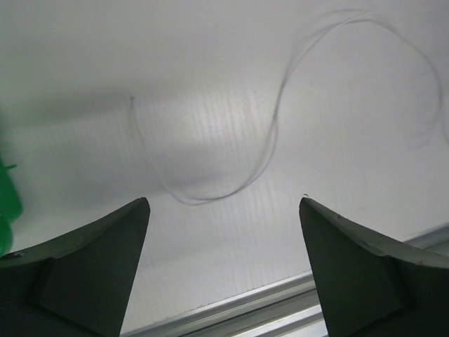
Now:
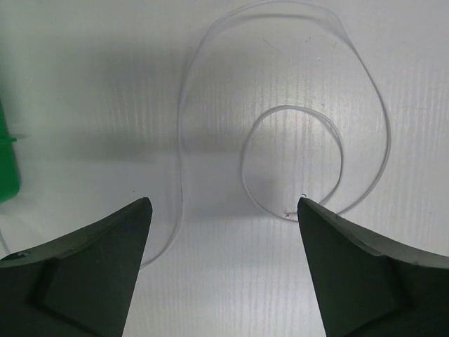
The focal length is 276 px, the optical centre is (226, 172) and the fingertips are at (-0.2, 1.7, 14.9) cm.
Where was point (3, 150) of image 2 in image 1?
[1, 177]
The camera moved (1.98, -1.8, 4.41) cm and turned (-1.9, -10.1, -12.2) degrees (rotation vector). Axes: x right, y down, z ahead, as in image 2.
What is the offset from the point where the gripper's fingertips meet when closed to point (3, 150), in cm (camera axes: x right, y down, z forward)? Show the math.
Same point in image 1: (1, 177)
Lens distortion: small
With the camera's turn undone = (1, 177) rotated by (1.9, 10.1, 12.2) degrees = (76, 130)
Shift in x = 76 - 3 = 73 px
Pixels from centre = 76 - 226 = -150 px
Depth = (focal length × move right - pixels from centre × move ahead) / shift = (276 × 1.98 - (-150) × 4.41) / 73 = (546.48 - (-661.5)) / 73 = 1207.98 / 73 = 16.5 cm
Right of the camera ≈ -13.5 cm
Down from the camera ≈ -1.4 cm
From the fingertips = (right, down, depth) - fingertips = (-13.5, -1.4, 16.5) - (-0.2, 1.7, 14.9) = (-13.3, -3.1, 1.6) cm
Between the fingers? no
